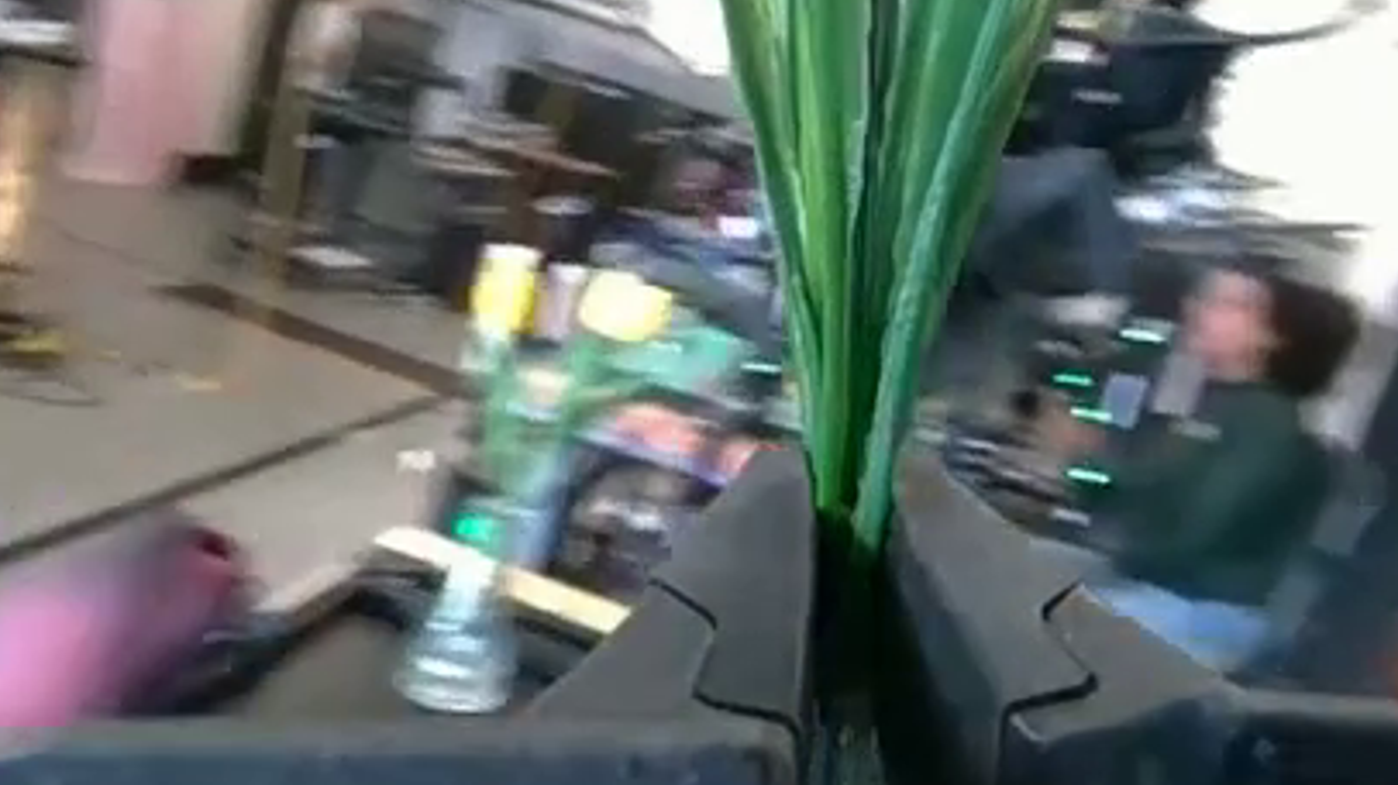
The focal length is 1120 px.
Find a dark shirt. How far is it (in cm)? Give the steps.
Location: (1220, 490)
Endpoints: (1186, 592), (1251, 385)
Span in pixels = √((1251 - 1186)² + (592 - 385)²) = 217 px
True span ≈ 41.6 cm
Distance = focal length × true span / span in pixels = 1120 × 41.6 / 217 = 214.7 cm
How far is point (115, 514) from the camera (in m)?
2.87
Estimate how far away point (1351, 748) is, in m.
0.04
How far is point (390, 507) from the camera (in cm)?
347.1
